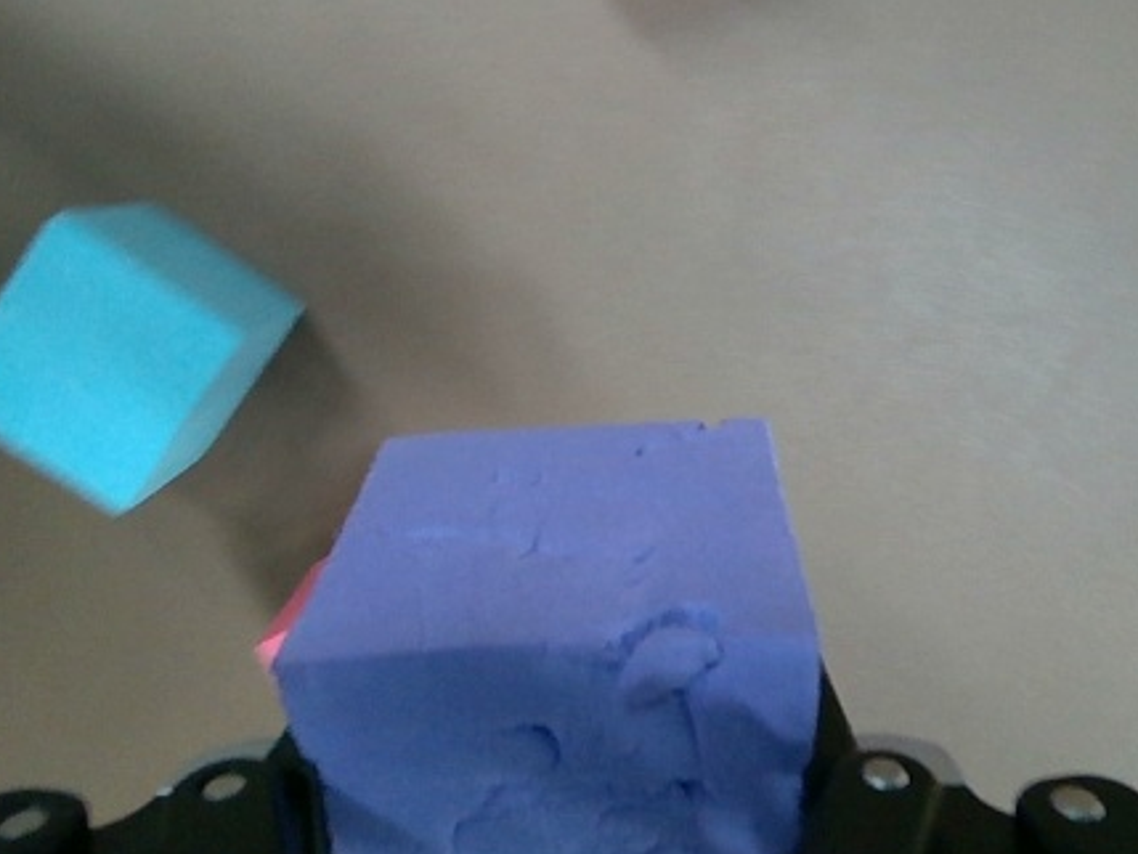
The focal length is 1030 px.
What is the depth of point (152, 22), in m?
0.32
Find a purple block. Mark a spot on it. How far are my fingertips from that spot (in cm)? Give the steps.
Where the fingertips would meet: at (583, 669), depth ≈ 16.4 cm
Purple block: at (547, 669), depth ≈ 11.1 cm
Forward = object depth - fingertip depth = 11.1 - 16.4 = -5.3 cm
Right of the fingertips ≈ 0.0 cm
Down from the fingertips ≈ -1.9 cm
Straight-line distance = √(forward² + right² + down²) = √((-5.3)² + 0.0² + (-1.9)²) = 5.6 cm
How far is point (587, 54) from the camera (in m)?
0.33
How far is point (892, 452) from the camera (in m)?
0.35
